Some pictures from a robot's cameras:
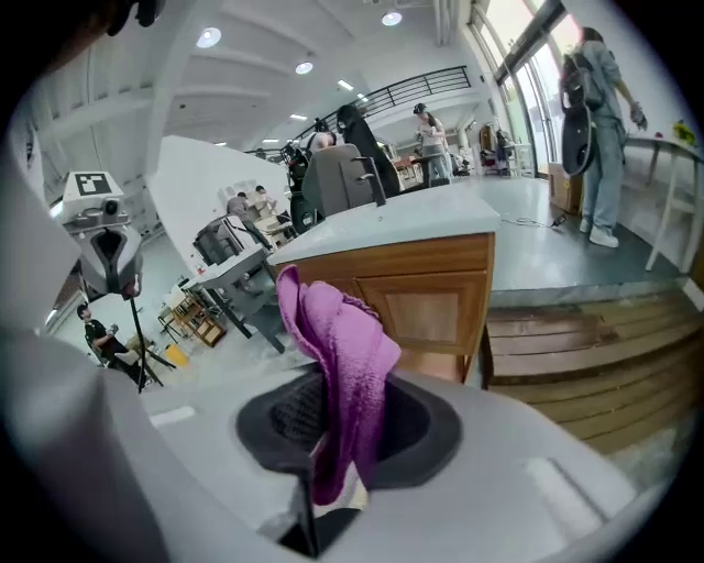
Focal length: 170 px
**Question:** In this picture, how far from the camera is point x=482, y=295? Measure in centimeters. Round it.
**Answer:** approximately 30 centimeters

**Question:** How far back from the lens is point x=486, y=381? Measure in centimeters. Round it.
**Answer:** approximately 56 centimeters

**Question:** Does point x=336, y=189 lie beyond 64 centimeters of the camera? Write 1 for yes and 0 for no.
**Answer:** 1

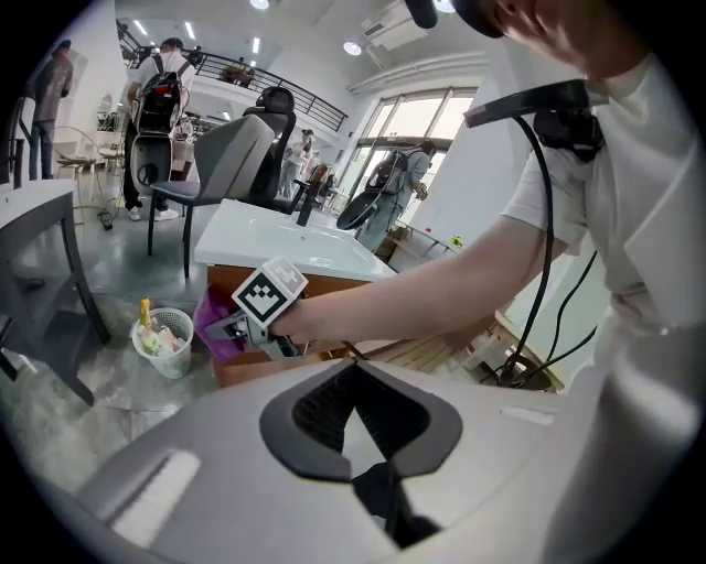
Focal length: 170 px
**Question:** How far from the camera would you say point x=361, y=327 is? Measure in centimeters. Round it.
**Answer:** approximately 23 centimeters

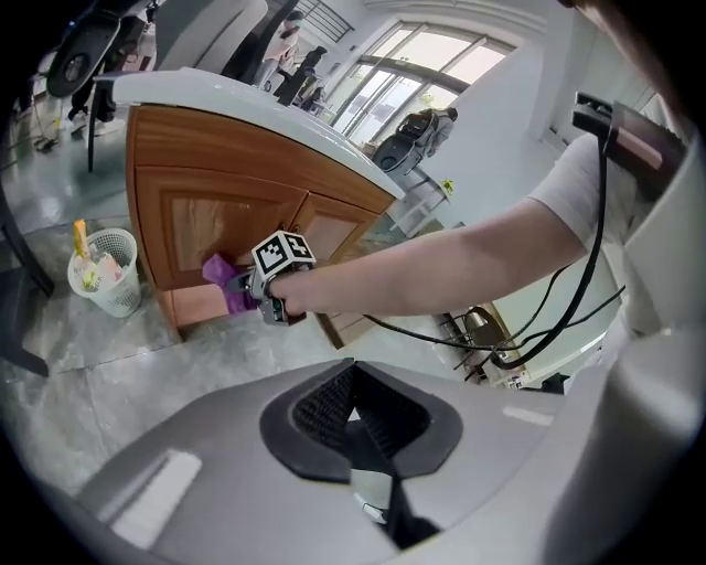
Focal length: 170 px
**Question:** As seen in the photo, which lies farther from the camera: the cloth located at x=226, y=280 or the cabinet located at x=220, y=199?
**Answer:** the cloth

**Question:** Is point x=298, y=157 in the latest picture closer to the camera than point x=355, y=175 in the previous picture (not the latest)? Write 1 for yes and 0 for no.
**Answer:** 1

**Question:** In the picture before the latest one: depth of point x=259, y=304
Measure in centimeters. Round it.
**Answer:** approximately 20 centimeters

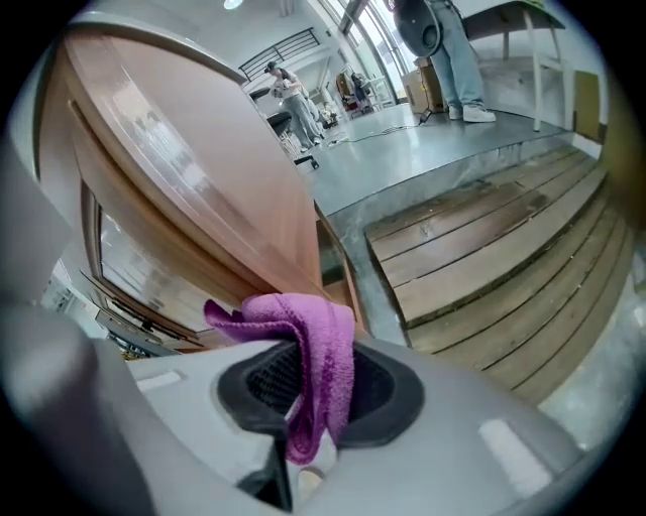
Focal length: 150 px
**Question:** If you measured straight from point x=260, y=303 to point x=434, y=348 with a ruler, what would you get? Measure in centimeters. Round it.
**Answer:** approximately 46 centimeters

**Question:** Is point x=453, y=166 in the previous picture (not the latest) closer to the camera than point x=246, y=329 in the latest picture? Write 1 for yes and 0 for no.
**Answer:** 0

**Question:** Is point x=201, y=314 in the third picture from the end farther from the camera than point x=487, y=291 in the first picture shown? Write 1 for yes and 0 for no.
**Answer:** 0

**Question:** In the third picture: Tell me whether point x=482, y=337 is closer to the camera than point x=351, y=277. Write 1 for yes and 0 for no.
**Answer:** 0

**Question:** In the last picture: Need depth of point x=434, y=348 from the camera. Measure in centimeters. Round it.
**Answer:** approximately 32 centimeters

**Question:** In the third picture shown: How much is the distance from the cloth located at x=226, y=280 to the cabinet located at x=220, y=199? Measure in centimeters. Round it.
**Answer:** approximately 18 centimeters

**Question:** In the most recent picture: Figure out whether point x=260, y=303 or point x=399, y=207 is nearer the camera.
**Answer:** point x=260, y=303

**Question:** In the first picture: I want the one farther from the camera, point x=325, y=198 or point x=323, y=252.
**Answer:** point x=325, y=198

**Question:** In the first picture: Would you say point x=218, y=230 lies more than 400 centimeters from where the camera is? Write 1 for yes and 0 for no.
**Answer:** 0

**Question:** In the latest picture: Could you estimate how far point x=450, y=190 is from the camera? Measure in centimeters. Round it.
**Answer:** approximately 46 centimeters

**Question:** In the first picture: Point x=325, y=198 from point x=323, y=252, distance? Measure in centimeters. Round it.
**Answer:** approximately 64 centimeters

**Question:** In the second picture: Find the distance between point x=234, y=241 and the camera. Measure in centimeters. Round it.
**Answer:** approximately 31 centimeters

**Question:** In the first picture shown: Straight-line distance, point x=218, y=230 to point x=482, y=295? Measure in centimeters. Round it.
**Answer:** approximately 310 centimeters

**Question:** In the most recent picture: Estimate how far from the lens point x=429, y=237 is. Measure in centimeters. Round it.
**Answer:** approximately 40 centimeters

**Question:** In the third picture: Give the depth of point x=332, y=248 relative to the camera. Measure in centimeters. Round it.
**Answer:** approximately 57 centimeters

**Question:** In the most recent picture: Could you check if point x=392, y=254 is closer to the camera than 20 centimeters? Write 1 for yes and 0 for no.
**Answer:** 0

